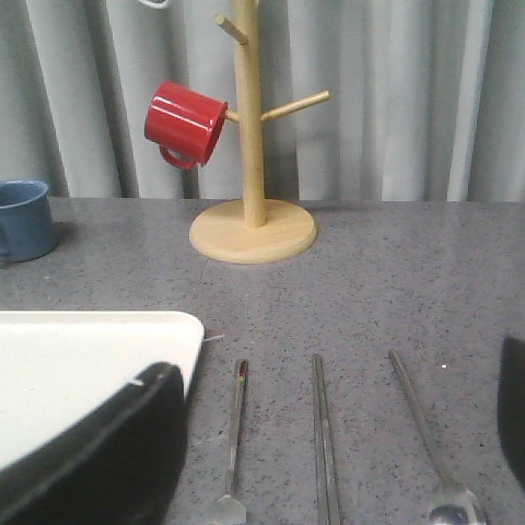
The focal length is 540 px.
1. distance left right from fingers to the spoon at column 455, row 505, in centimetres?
right: 7.1 centimetres
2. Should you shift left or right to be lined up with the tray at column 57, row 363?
left
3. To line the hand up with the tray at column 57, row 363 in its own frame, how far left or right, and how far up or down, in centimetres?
left: 22.9 centimetres, down: 16.9 centimetres
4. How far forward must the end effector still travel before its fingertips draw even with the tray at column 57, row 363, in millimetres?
280 millimetres
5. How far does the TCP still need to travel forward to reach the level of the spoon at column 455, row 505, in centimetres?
16.5 centimetres
